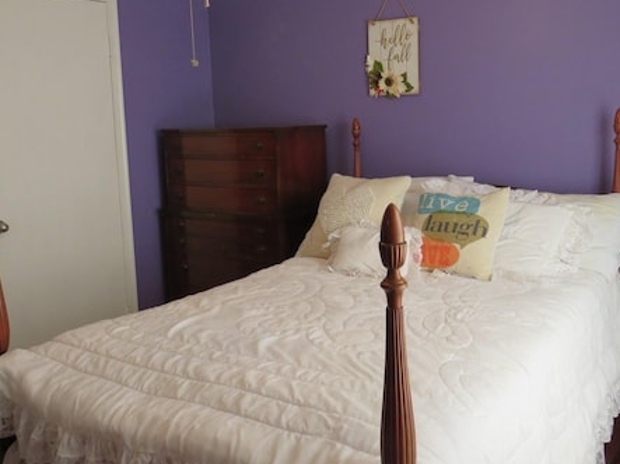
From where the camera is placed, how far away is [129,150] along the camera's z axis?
12.3 feet

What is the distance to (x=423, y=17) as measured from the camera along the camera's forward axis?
10.5 ft

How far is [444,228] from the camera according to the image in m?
2.57

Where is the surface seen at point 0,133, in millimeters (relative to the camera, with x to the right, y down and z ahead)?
(-1476, -477, 3152)

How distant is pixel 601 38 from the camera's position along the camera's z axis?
8.93ft

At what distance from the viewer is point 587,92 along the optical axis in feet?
9.16

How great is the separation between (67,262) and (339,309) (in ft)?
6.27

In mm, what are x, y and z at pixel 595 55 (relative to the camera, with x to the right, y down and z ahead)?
(1287, -797, 2746)

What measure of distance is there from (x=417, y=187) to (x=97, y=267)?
1850mm

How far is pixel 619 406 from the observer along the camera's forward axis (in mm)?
2258

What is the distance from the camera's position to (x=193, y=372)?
173 centimetres

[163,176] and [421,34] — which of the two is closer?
[421,34]

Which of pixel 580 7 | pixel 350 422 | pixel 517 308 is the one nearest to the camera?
pixel 350 422

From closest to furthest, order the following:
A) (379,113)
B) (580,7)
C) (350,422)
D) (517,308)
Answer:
1. (350,422)
2. (517,308)
3. (580,7)
4. (379,113)

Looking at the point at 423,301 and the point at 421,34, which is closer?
the point at 423,301

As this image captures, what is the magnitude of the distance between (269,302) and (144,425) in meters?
0.84

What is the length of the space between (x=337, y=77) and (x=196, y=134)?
87cm

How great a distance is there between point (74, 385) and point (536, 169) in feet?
7.27

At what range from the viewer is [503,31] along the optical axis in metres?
2.98

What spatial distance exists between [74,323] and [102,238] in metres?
0.48

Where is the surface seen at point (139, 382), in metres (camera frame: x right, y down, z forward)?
(-0.44, 0.39, 1.74)

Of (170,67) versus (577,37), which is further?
(170,67)

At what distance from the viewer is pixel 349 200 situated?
295cm
